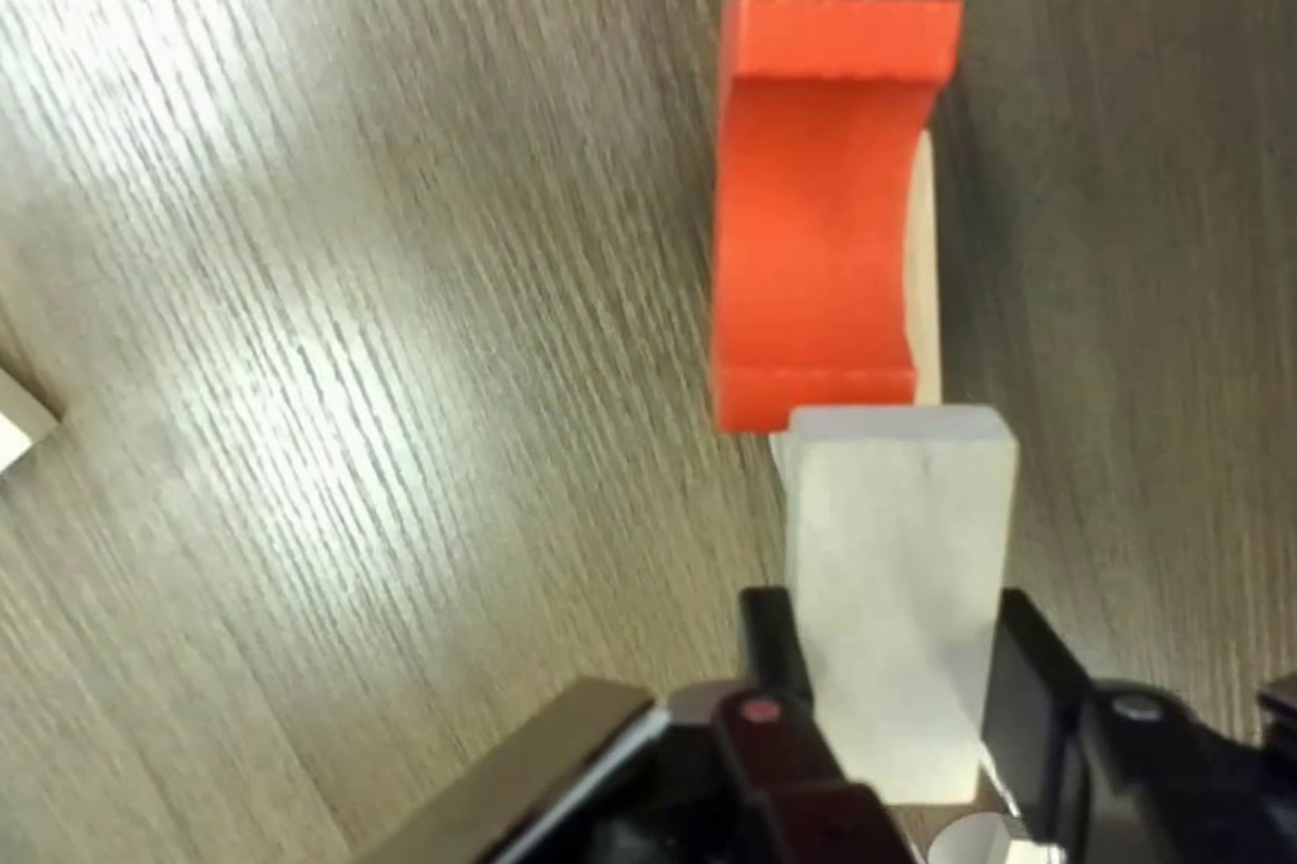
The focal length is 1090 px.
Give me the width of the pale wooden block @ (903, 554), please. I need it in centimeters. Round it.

3 cm

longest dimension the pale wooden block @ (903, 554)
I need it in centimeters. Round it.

6 cm

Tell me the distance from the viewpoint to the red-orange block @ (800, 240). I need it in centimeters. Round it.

17 cm

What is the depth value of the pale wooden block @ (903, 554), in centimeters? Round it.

15 cm

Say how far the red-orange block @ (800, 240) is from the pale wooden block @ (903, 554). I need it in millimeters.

51 mm

